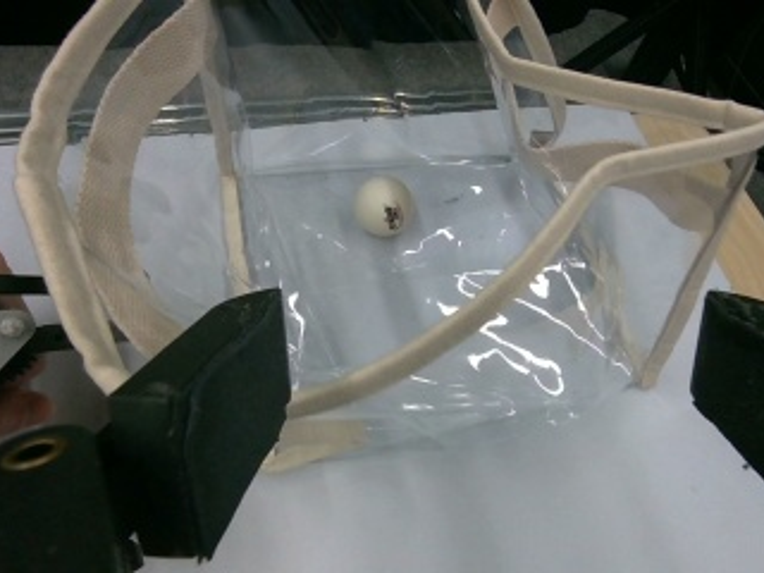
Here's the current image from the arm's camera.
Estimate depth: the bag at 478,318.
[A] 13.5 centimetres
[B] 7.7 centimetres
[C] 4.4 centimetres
[A]
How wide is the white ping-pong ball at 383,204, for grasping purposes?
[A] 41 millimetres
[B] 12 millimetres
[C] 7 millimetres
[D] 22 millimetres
[A]
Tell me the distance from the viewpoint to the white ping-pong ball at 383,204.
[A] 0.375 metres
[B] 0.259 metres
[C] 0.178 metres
[A]
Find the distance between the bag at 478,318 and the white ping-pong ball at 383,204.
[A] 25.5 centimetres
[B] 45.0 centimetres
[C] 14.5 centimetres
[A]
